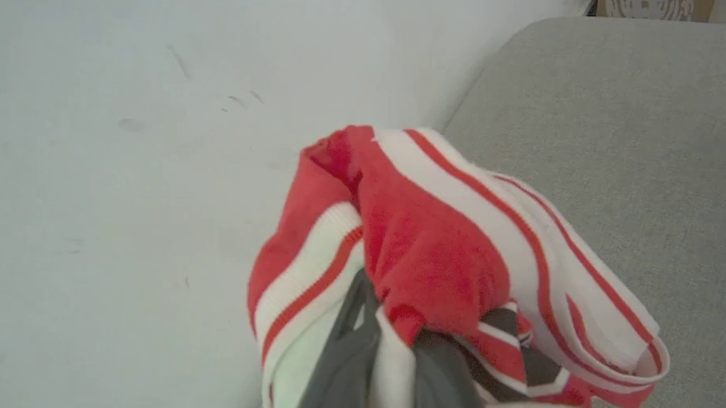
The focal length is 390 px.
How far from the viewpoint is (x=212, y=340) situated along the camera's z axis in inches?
17.33

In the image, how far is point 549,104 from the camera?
0.519m

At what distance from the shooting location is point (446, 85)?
0.559 metres

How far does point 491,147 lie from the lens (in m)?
0.513

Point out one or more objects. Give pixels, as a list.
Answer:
- patches (521, 359)

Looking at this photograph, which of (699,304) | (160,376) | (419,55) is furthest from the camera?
(419,55)

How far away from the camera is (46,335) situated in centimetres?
32.0

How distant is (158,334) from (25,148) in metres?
0.203

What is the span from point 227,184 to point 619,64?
0.536 meters

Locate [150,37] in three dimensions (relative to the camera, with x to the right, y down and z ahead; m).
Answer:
(-0.150, -0.118, 0.294)

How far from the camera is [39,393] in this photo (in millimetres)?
331

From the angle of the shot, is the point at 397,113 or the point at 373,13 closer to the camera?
the point at 373,13

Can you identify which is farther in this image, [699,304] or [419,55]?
[419,55]

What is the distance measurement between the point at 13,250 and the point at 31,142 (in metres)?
0.078

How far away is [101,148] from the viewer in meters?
0.300

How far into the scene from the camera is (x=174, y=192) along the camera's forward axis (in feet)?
1.147

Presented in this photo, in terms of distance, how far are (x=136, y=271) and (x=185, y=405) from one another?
19.6cm

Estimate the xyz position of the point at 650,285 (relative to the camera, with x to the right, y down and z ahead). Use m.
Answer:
(0.260, 0.074, 0.324)
